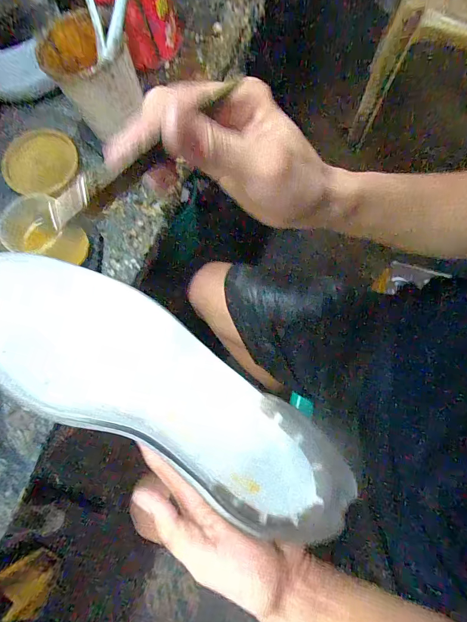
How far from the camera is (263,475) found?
24.8cm

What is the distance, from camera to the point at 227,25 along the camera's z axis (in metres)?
0.507

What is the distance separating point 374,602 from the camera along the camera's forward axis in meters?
0.257

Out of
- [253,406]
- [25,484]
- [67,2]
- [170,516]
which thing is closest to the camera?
[170,516]

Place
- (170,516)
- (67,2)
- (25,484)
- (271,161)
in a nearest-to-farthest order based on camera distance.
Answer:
(271,161) → (170,516) → (25,484) → (67,2)

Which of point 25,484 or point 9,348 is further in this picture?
point 25,484

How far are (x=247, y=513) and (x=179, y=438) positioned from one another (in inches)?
2.71

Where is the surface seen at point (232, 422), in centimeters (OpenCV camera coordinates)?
(-0.1, 8.5, 25.9)

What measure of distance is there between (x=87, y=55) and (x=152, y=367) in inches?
14.42

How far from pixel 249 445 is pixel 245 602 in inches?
3.69

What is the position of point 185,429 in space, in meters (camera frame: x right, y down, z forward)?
(-0.035, 0.087, 0.250)

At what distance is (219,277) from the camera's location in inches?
21.79

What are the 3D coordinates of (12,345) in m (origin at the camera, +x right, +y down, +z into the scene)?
(-0.157, 0.025, 0.244)

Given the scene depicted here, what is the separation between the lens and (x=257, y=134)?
19.5 centimetres

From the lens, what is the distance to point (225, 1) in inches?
19.50

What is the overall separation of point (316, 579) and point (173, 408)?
6.46 inches

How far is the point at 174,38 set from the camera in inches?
18.89

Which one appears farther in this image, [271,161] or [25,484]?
[25,484]

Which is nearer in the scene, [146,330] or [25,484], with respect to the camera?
[146,330]

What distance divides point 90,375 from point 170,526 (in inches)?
4.68

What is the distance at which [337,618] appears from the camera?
24.3cm

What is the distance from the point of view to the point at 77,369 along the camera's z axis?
10.01 inches

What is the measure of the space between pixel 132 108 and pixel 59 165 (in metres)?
0.144
